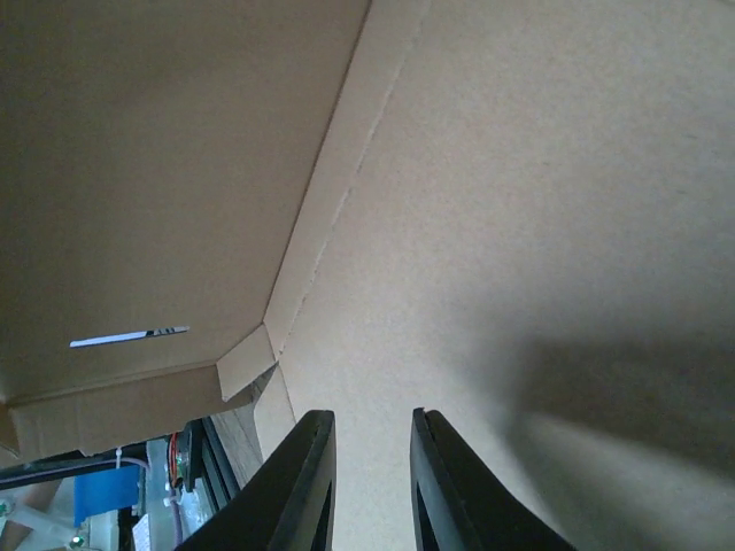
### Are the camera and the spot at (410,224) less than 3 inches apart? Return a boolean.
False

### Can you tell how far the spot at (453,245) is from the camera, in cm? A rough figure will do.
The camera is 12 centimetres from the spot at (453,245).

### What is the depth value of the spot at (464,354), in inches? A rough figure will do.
The depth is 4 inches.

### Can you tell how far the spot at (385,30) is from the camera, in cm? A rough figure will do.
Estimated at 14 centimetres.

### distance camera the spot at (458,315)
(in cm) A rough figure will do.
Around 11 centimetres.

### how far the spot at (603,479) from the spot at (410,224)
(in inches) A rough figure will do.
Looks like 3 inches.

